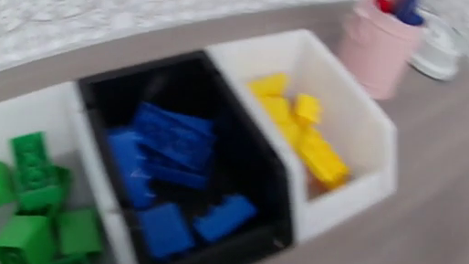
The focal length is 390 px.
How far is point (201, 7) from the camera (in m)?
0.518
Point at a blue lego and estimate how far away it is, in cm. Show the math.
Pixel: (224, 217)
Opposite edges: (216, 205), (233, 230)
Apparent span = sqrt((233 - 216)**2 + (230 - 205)**2) = 30 px
Real span ~ 2.3 cm
Depth = focal length * real span / apparent span = 390 * 2.3 / 30 = 29.9 cm
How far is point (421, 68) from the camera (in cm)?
48.7
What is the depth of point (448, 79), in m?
0.489
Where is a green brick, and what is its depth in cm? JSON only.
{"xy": [24, 247], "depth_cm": 23.1}
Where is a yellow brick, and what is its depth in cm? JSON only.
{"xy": [273, 84], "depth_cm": 38.5}
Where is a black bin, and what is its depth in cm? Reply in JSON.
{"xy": [183, 84], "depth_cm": 34.2}
